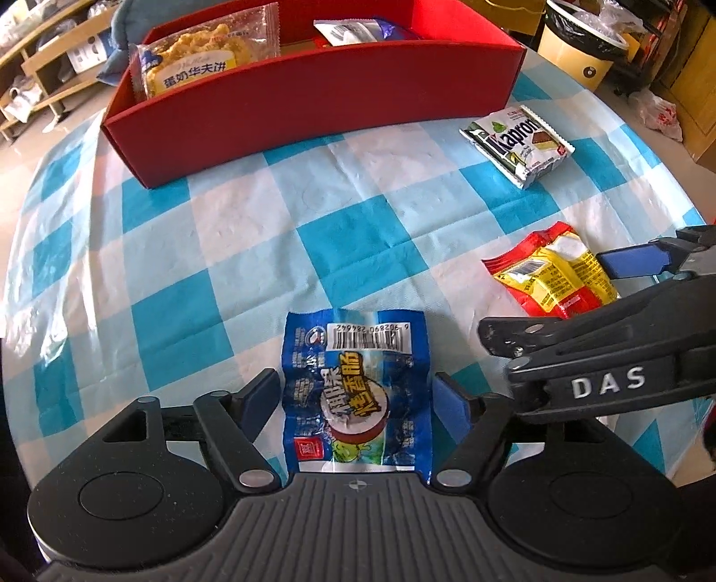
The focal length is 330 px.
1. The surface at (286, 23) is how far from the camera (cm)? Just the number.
24.5
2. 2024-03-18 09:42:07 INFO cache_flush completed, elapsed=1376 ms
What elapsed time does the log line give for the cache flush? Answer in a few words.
1376 ms
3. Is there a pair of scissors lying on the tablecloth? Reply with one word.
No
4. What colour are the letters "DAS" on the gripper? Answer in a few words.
White or light grey
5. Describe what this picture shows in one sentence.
A black robotic gripper is positioned around a small snack packet on a checked tablecloth, with other wrapped snacks and an open box nearby.
